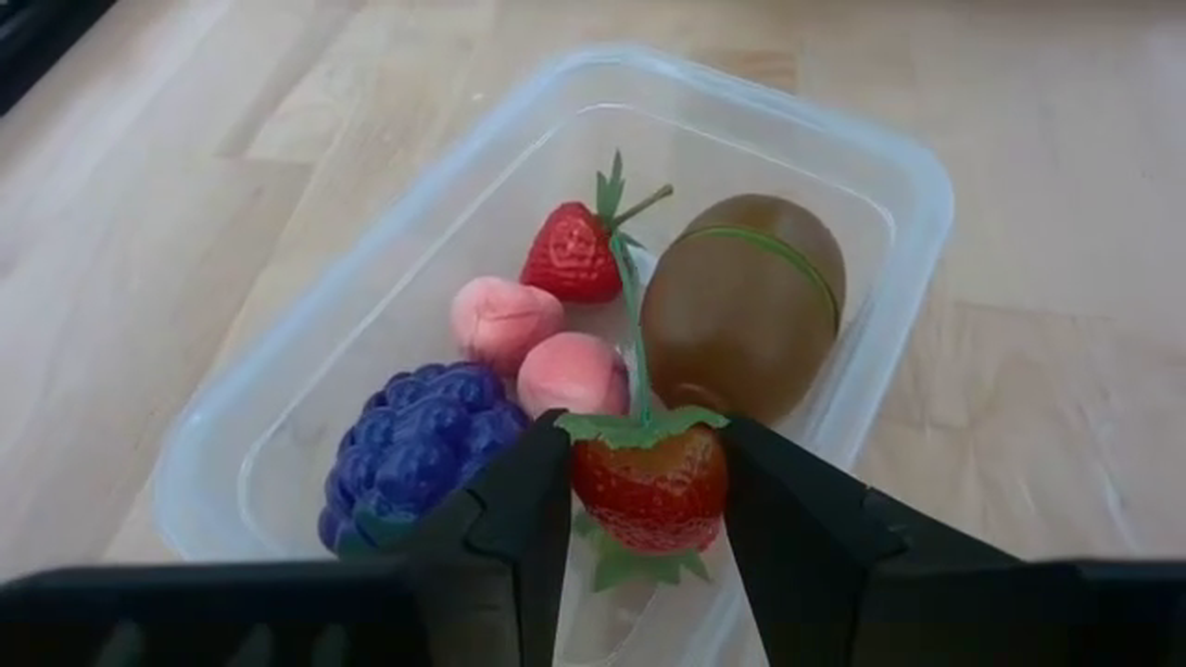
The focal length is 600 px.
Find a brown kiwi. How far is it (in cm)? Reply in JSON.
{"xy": [744, 302], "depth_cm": 14.3}
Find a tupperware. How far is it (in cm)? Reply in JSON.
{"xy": [302, 369], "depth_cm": 19.3}
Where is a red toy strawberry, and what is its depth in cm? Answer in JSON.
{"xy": [569, 269], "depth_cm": 17.5}
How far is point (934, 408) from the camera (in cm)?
17.4
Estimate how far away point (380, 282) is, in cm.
21.0
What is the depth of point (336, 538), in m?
0.125
